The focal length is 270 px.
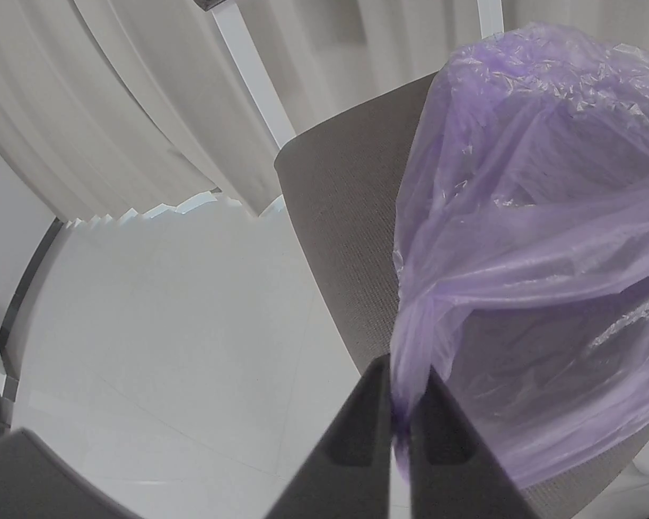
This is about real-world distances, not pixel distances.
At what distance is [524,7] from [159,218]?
1499 millimetres

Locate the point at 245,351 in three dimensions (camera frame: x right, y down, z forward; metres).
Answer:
(-0.204, 0.233, 0.704)

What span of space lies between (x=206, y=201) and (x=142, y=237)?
0.386 m

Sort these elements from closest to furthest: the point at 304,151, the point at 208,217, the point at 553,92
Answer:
the point at 553,92
the point at 304,151
the point at 208,217

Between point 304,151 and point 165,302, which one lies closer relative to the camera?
point 304,151

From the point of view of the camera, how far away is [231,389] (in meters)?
0.660

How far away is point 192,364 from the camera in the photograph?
74.3 cm

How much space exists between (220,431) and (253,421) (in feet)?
0.320

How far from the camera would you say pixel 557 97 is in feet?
0.486

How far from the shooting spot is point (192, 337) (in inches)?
31.22

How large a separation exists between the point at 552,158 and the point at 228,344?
0.781 meters

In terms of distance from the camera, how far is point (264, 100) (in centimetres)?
28.3

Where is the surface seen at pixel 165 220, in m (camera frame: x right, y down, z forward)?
(-0.734, -0.154, 1.207)

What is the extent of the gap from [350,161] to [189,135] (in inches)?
25.20

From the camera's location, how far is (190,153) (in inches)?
31.58

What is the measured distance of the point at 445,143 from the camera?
160mm

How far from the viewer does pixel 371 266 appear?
6.71 inches

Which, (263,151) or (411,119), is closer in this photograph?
(411,119)

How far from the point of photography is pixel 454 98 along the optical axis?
0.553ft

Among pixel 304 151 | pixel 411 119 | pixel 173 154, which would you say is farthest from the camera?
pixel 173 154

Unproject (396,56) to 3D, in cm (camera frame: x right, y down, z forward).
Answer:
(12.2, -38.9, 42.7)

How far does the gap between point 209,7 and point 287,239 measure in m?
0.674

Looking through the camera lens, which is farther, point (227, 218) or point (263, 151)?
point (227, 218)
